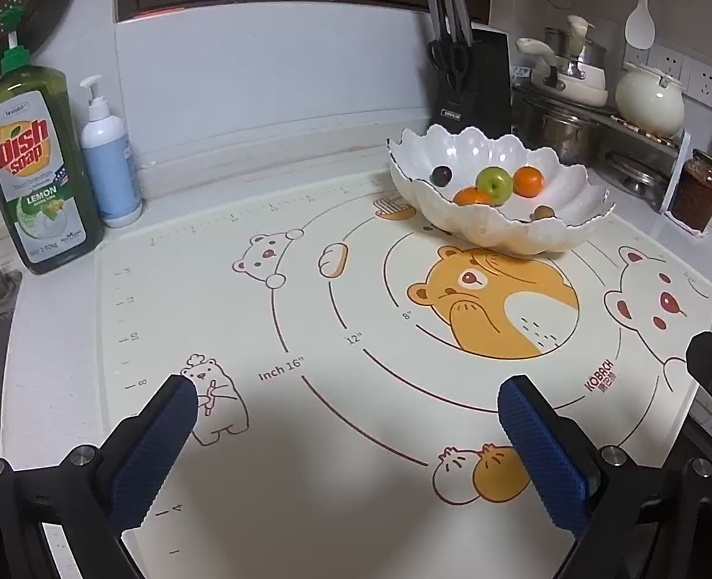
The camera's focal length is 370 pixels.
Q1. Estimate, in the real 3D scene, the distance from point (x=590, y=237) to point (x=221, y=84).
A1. 0.54 metres.

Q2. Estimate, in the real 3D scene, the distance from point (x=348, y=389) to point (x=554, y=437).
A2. 0.18 metres.

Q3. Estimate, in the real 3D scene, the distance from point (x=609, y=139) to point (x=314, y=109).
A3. 0.68 metres.

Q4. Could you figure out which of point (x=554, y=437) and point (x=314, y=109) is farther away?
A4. Point (x=314, y=109).

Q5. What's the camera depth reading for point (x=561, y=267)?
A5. 0.36 metres.

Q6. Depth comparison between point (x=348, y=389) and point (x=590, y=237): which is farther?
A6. Point (x=590, y=237).

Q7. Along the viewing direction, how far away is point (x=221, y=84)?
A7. 0.42 metres.

